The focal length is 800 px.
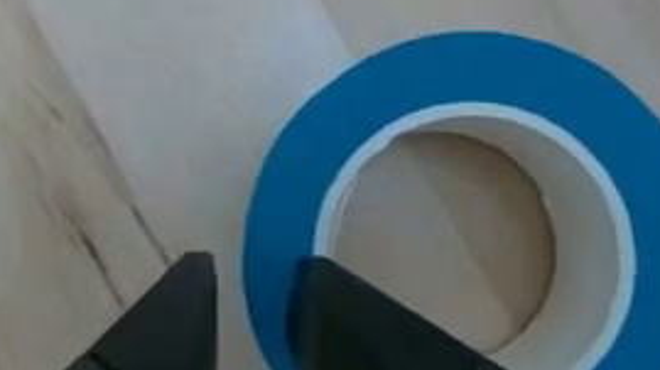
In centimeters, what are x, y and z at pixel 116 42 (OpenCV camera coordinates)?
(-3.0, -2.0, 10.8)

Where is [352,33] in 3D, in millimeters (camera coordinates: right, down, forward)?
(3, -21, 112)

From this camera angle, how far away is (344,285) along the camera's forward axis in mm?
97

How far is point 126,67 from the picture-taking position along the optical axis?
0.355 ft

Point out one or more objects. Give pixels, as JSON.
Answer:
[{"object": "blue tape roll", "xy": [477, 207]}]

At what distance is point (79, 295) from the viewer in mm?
109

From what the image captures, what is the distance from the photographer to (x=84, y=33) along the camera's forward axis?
0.352ft

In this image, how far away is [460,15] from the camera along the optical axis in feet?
0.374

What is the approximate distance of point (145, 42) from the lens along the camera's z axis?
108 mm

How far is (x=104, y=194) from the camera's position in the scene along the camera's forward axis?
10.9 cm

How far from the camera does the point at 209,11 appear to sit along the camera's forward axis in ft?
0.359
